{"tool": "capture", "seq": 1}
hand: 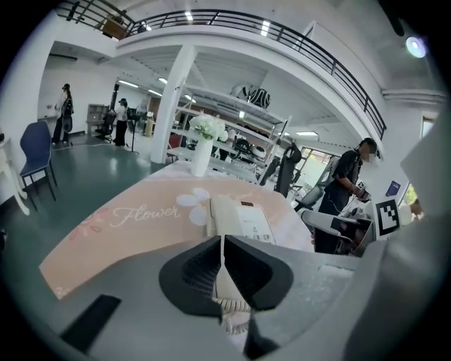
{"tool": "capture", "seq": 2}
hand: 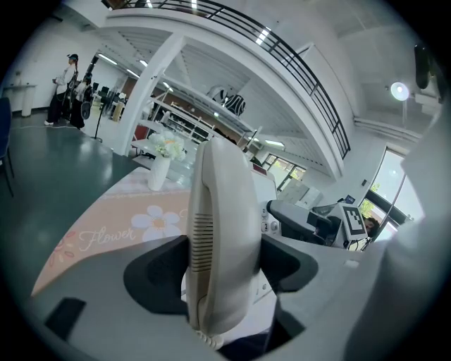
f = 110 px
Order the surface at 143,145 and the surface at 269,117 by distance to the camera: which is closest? the surface at 143,145
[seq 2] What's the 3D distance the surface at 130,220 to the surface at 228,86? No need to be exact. 3.5 metres
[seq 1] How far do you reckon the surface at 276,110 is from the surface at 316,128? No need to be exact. 1.4 metres
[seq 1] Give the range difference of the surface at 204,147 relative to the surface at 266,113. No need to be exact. -1.0 metres
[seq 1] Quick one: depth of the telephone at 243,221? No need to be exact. 0.2 metres
